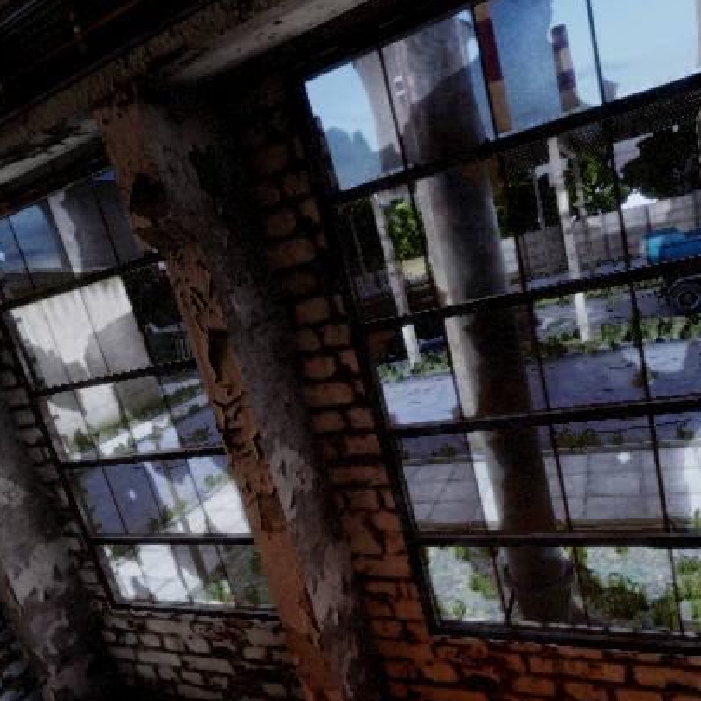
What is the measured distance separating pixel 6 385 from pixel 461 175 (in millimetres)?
5929

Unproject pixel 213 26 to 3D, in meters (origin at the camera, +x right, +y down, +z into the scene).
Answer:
(-0.83, -1.95, 3.48)

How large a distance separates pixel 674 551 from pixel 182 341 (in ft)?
141

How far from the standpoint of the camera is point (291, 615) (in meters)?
4.76

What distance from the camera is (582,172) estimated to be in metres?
47.1

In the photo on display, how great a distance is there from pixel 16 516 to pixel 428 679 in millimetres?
5268

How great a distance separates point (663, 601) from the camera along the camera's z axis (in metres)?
6.80

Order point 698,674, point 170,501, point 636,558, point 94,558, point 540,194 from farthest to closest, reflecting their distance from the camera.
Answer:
point 540,194 > point 170,501 > point 636,558 > point 94,558 > point 698,674

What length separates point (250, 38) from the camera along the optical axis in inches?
143

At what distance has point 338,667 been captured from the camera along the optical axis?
15.8 ft

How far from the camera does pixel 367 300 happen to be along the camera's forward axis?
2658 cm

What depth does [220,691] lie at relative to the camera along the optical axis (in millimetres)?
6744

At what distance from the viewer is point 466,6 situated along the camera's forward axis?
3851mm

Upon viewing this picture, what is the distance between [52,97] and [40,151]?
27.3 inches

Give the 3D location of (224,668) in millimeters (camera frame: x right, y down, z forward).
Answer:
(-1555, 3926, 6597)

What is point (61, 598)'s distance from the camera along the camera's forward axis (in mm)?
7073

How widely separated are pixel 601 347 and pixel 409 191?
1188 cm

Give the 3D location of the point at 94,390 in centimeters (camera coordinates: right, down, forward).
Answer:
(-1334, 214, 2877)

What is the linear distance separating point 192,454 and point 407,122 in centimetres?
967

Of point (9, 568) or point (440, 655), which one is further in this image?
point (9, 568)

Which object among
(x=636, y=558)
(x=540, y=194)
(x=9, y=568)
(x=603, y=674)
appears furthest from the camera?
(x=540, y=194)

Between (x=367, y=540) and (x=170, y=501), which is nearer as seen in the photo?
(x=367, y=540)

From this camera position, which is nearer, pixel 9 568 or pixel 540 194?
pixel 9 568
